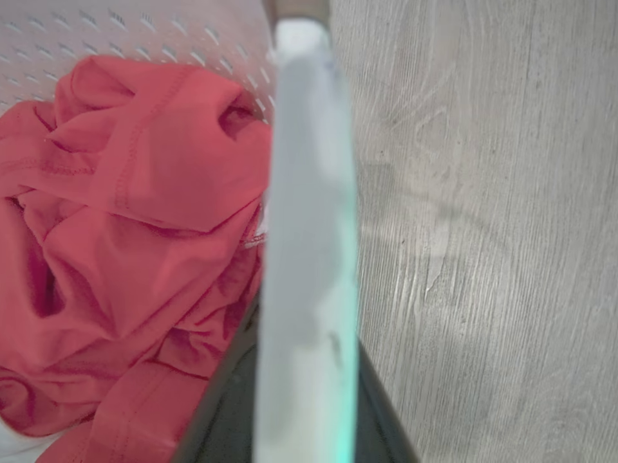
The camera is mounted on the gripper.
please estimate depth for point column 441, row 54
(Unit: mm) 280 mm
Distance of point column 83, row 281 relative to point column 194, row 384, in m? 0.069 m
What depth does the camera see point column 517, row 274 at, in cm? 28.4 cm
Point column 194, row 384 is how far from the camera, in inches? 5.7 in
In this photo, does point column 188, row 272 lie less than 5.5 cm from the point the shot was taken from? Nope
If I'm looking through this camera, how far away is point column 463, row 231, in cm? 28.5 cm
